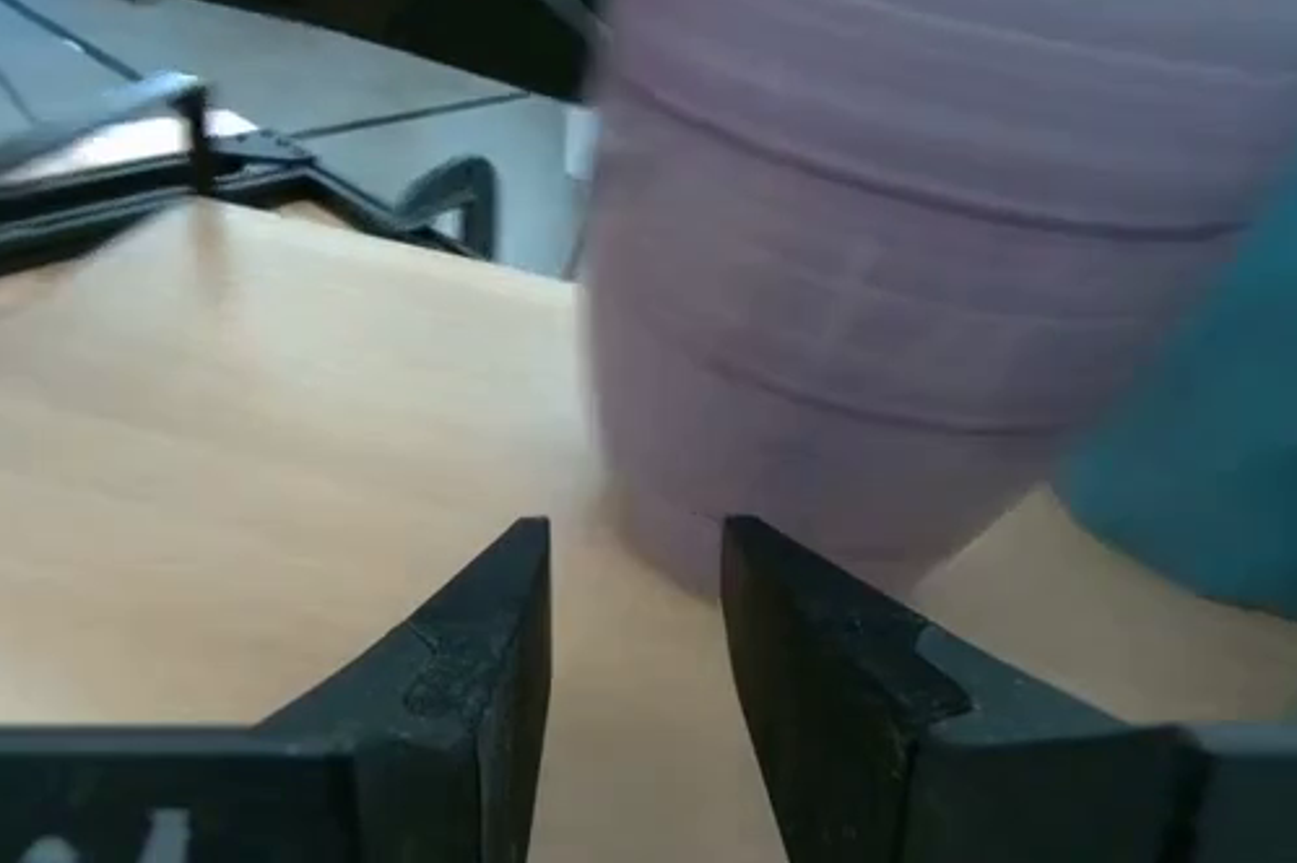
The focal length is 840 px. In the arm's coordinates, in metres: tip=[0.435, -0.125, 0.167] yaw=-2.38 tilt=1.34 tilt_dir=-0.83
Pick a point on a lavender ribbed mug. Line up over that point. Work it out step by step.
Lavender ribbed mug: pixel (955, 128)
Going straight down, the gripper lands at: (615, 701)
Error right in the picture ≈ 0.023 m
Error up in the picture ≈ 0.004 m
Picture right, in the arm's axes = (cos(yaw), sin(yaw)) = (cos(-2.38), sin(-2.38)) = (-0.724, -0.690)
Picture up, in the arm's axes = (-sin(yaw), cos(yaw)) = (0.690, -0.724)
Move = error right × picture right + error up × picture up = 0.023 × (-0.724, -0.690) + 0.004 × (0.690, -0.724) = (-0.014, -0.019) m
New position = tip + move = (0.435, -0.125) + (-0.014, -0.019) = (0.421, -0.144) m
Distance to move = √((-0.014)² + (-0.019)²) = 0.024 m
Lined up before the move (within 0.02 m)? 0.024 ≥ 0.02, so no
